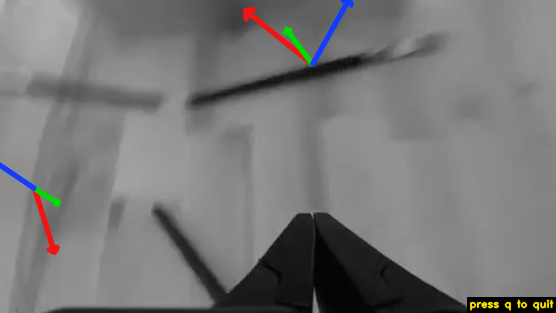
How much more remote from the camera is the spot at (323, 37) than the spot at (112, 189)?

The spot at (323, 37) is 1.7 in farther back.

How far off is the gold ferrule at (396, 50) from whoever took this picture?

Maybe 10.3 in.

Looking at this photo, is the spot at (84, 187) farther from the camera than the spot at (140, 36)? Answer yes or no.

no

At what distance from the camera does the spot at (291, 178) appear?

8.9 in or so.

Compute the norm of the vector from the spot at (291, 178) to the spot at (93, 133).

I get 5.5 in.

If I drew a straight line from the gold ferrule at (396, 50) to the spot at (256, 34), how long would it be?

My estimate is 4.1 in.

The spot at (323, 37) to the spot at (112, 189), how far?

Just about 7.1 in.

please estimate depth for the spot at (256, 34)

The depth is 11.3 in.

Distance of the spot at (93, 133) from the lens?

Close to 10.1 in.

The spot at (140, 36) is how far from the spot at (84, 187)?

It's about 4.9 in.

